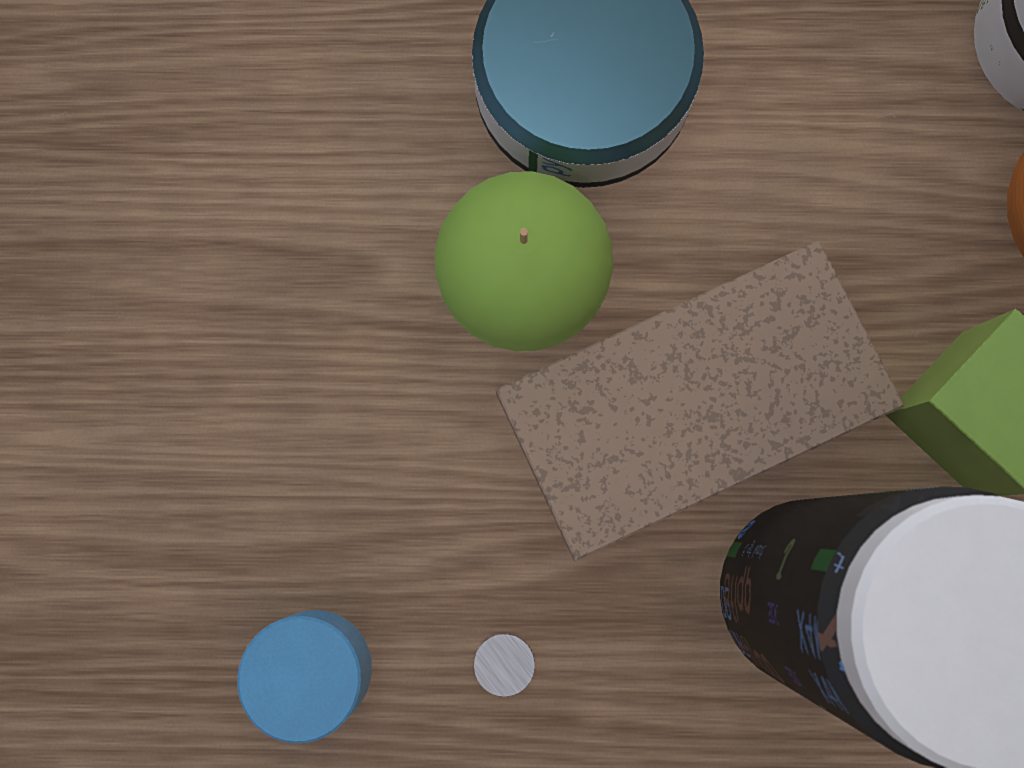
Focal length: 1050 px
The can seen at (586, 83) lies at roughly 38 centimetres from the camera.
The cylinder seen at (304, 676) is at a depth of 36 centimetres.
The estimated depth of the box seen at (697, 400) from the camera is 38 centimetres.
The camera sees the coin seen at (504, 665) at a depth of 38 centimetres.
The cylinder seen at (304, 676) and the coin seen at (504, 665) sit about 7 centimetres from each other.
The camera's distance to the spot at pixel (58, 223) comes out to 41 centimetres.
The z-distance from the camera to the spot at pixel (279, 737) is 36 centimetres.
